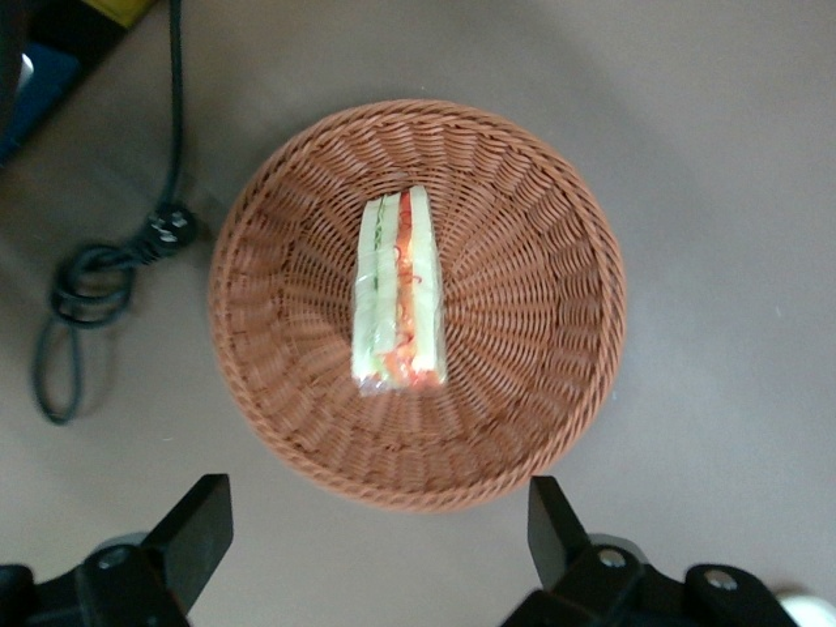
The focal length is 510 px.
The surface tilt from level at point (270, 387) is 55°.
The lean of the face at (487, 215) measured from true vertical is 85°.
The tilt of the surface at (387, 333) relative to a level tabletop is 45°.
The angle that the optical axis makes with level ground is 80°.
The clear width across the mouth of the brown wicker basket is 0.27 m.
